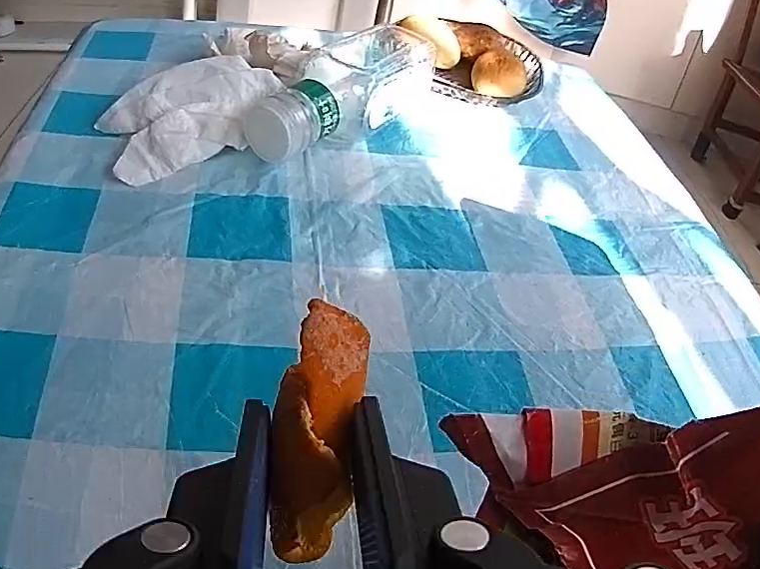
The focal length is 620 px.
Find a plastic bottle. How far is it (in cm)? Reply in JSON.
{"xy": [353, 85], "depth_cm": 37.7}
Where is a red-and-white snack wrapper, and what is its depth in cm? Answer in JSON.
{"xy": [618, 490], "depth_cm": 13.6}
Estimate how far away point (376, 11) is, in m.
1.292
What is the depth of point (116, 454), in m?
0.223
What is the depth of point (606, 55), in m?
1.297
